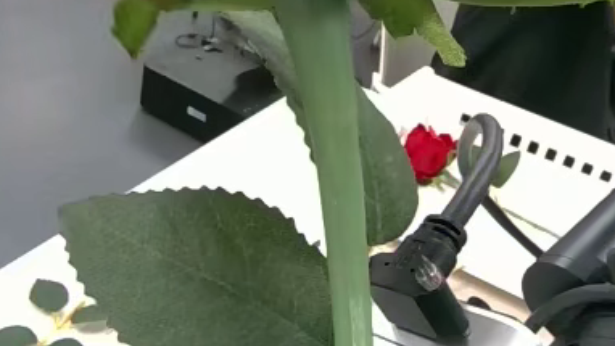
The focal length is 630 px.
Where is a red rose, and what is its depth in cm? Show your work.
Pixel: (429, 153)
Edges: (408, 133), (444, 168)
Size in pixels = sqrt((444 - 408)^2 + (168 - 133)^2) = 50 px
Actual size ≈ 6.3 cm
Distance = focal length * actual size / size in pixels = 630 * 6.3 / 50 = 79.4 cm
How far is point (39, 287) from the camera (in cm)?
51.6
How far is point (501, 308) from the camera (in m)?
0.647
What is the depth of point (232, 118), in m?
2.203
